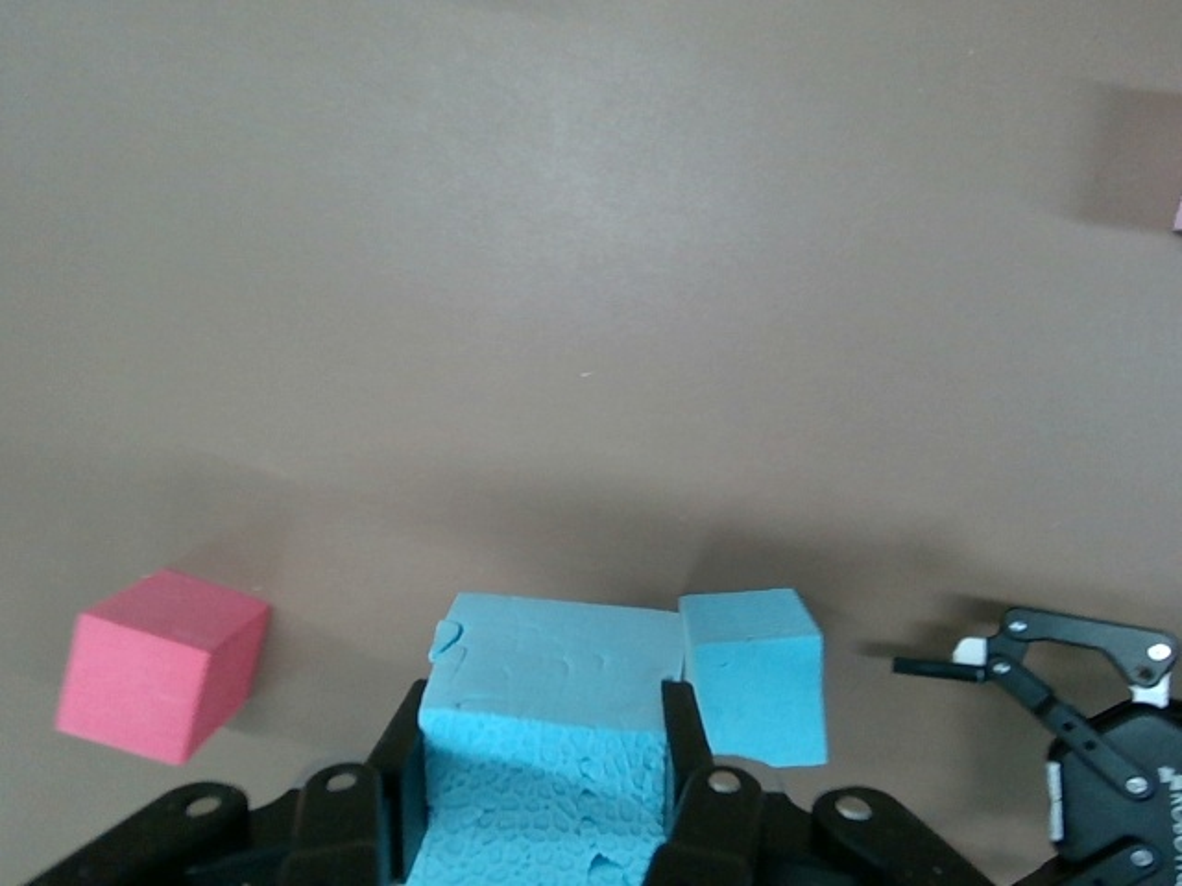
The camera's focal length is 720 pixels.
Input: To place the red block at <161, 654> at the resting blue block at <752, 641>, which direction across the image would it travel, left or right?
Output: right
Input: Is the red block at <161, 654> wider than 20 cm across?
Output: No
